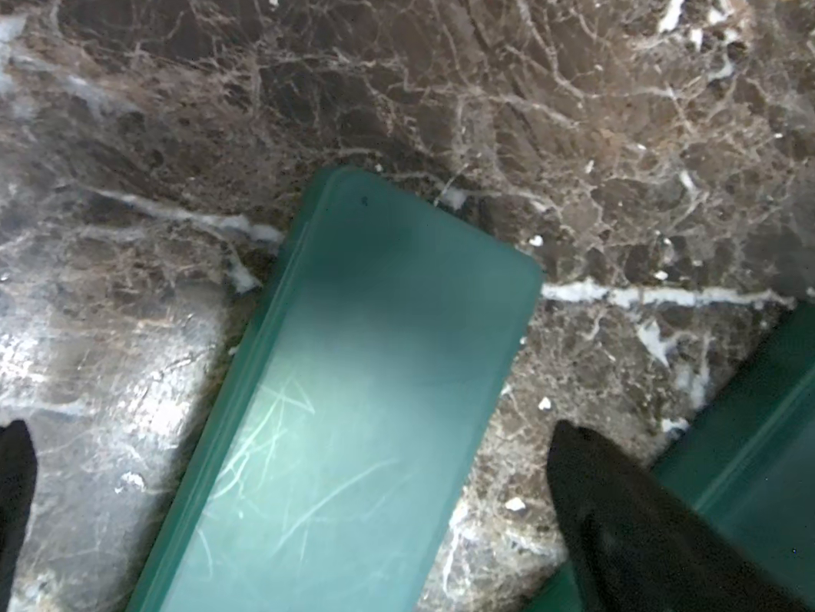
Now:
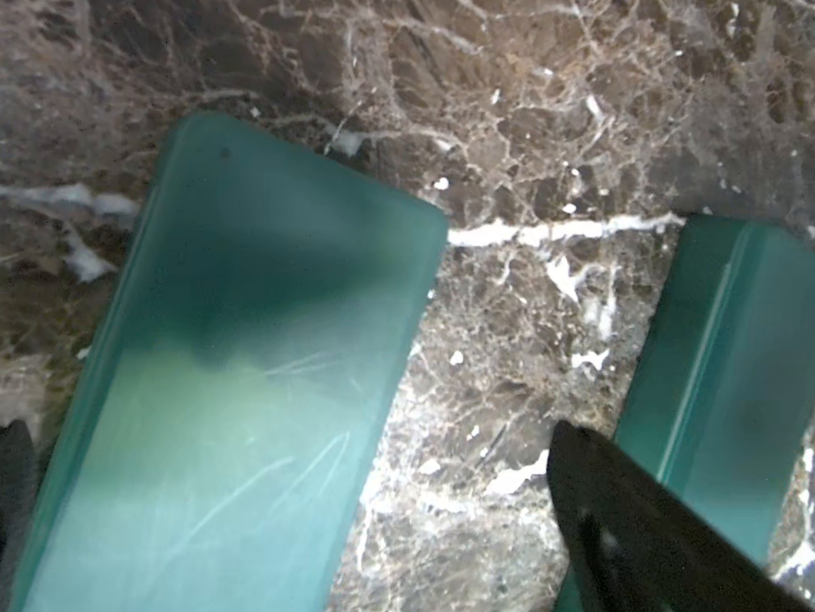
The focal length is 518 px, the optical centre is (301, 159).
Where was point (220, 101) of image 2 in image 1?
[352, 157]
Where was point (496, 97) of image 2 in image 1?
[590, 167]
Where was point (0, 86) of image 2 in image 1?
[194, 137]
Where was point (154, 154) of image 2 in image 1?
[299, 196]
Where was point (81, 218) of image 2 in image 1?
[240, 242]
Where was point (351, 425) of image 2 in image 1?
[448, 442]
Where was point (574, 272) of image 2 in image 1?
[665, 337]
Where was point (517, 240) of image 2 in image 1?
[607, 299]
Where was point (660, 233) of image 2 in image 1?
[758, 309]
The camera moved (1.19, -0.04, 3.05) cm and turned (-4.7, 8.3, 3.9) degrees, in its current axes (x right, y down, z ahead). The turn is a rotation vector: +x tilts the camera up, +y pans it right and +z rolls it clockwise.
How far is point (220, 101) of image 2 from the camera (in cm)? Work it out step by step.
Match in image 1: (352, 157)
Lens distortion: small
Without the rotation = (352, 157) rotated by (4.7, -8.3, -3.9) degrees = (275, 114)
Shift in x = 275 − 220 = 55 px
Pixels from centre = 275 − 301 = -26 px
Depth = (focal length × move right − pixels from centre × move ahead) ÷ shift = (518 × 1.19 − (-26) × 3.05) ÷ 55 = (616.42 − (-79.3)) ÷ 55 = 695.72 ÷ 55 = 12.6 cm
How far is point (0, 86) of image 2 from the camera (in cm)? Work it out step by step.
Match in image 1: (194, 137)
Lens distortion: small
Without the rotation = (194, 137) rotated by (4.7, -8.3, -3.9) degrees = (109, 103)
Shift in x = 109 − 0 = 109 px
Pixels from centre = 109 − 301 = -192 px
Depth = (focal length × move right − pixels from centre × move ahead) ÷ shift = (518 × 1.19 − (-192) × 3.05) ÷ 109 = (616.42 − (-585.6)) ÷ 109 = 1202.02 ÷ 109 = 11.0 cm
